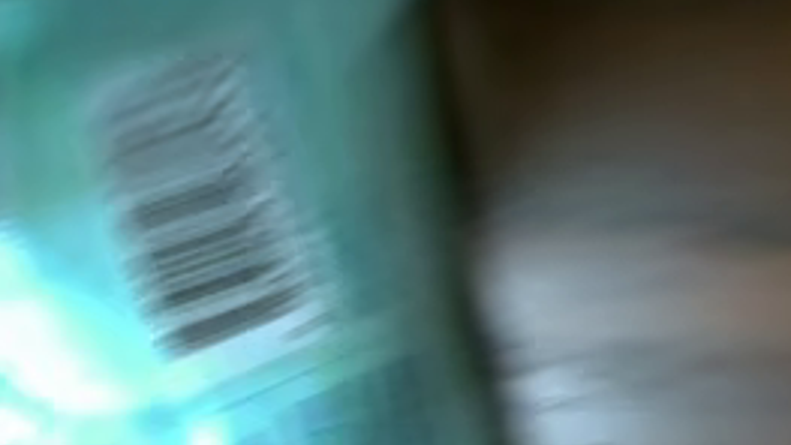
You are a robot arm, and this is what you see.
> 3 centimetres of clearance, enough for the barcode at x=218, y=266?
yes
